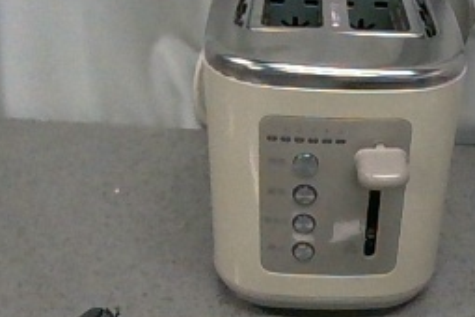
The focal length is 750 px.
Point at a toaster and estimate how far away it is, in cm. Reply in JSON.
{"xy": [332, 66], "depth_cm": 39.5}
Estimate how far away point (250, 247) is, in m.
0.46
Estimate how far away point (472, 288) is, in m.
0.53
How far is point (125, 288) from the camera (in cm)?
51.1
